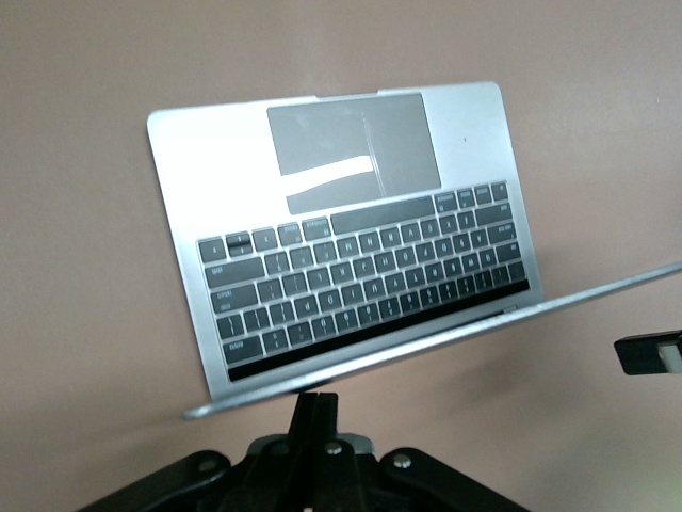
Question: Would you say the surface at (207, 217) or the surface at (586, 122) is farther from the camera? Reply in plain English.
Answer: When the surface at (207, 217) and the surface at (586, 122) are compared by camera distance, the farther is the surface at (586, 122).

Question: camera to the surface at (158, 257) distance pls
Reply in plain English.
Answer: The camera sees the surface at (158, 257) at a depth of 286 mm.

Question: Which one is more in the foreground, the surface at (371, 16) or the surface at (218, 383)? Reply in plain English.
Answer: Between the surface at (371, 16) and the surface at (218, 383), the one more in the foreground is the surface at (218, 383).

Question: Between the surface at (158, 257) and the surface at (218, 383), how far is it? Reply in plain English.
Answer: The direct distance between the surface at (218, 383) and the surface at (158, 257) works out to 98 mm.

Question: Please tell me the depth of the surface at (311, 224) as seen from the camera. Reply in plain English.
Answer: Seen from the camera, the surface at (311, 224) lies at a depth of 317 mm.

Question: please estimate depth for the surface at (630, 384)
Reply in plain English.
Answer: The distance between the lens and the surface at (630, 384) is 428 mm.

